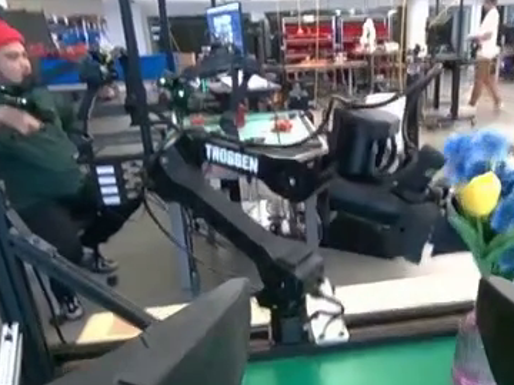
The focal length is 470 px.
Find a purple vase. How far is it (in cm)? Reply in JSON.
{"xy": [471, 375], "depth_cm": 60.5}
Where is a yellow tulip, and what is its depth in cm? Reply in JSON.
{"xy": [479, 193], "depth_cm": 44.7}
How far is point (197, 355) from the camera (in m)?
0.072
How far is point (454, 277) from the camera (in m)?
0.876
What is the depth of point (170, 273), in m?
2.650
